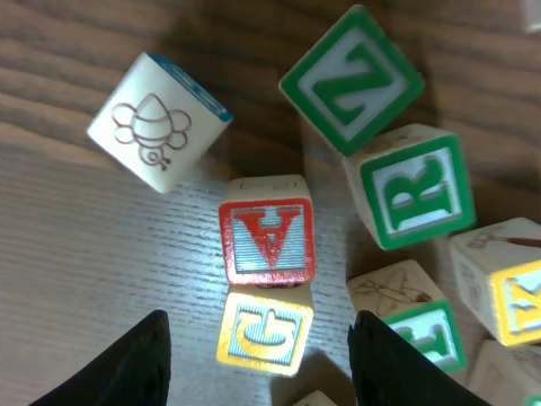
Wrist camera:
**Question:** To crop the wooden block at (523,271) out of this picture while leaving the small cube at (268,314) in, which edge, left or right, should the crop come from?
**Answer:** right

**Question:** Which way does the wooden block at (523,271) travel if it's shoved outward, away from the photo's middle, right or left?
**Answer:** right

